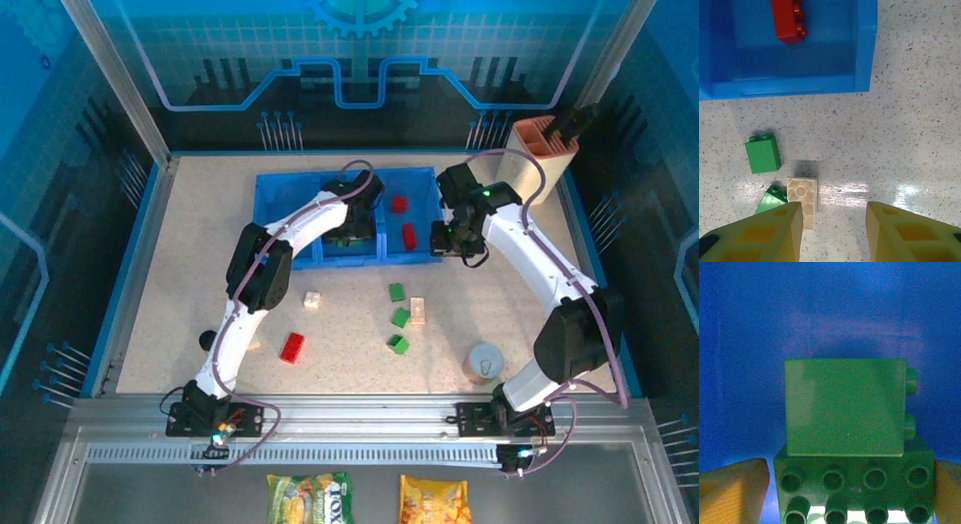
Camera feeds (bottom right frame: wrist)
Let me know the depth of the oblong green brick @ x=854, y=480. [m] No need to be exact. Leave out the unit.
0.08
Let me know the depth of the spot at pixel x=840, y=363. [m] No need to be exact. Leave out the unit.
0.06
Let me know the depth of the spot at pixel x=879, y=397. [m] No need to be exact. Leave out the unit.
0.06
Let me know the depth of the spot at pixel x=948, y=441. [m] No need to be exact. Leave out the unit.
0.10
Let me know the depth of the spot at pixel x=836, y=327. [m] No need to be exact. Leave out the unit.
0.09
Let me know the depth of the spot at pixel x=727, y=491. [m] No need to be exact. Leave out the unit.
0.07
